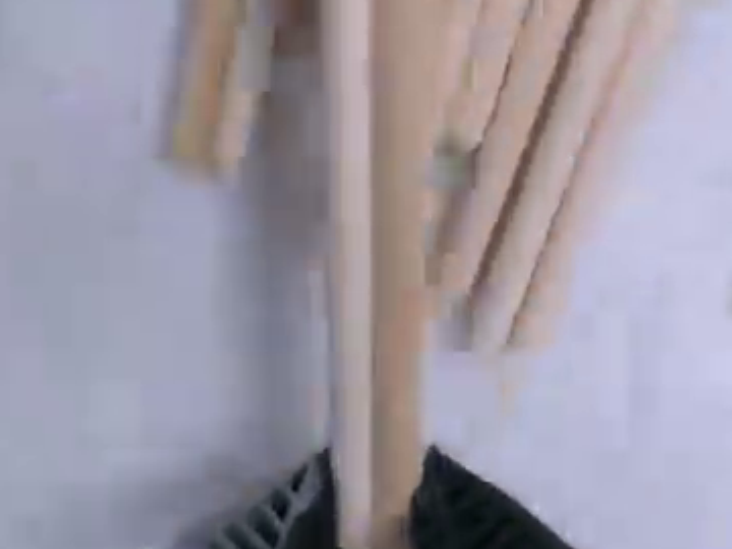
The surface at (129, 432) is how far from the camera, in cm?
14.4
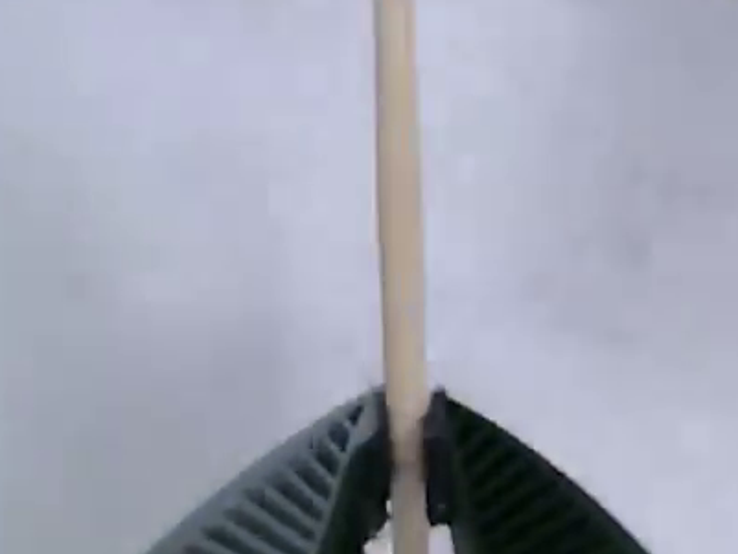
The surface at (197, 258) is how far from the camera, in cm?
20.7
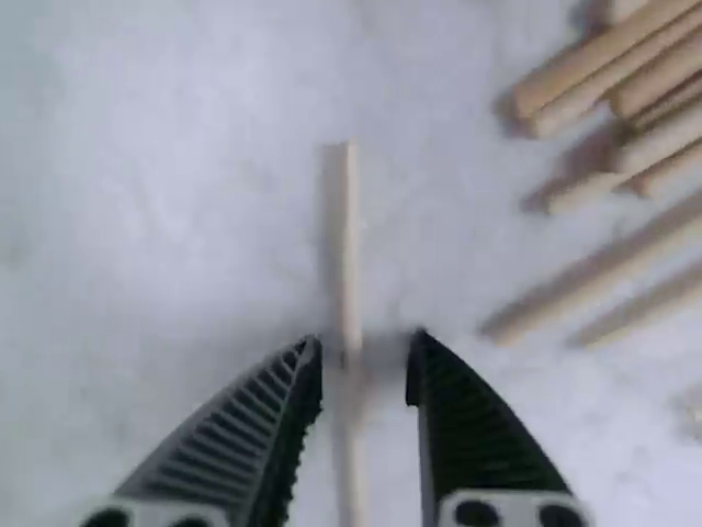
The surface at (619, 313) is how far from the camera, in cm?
12.5
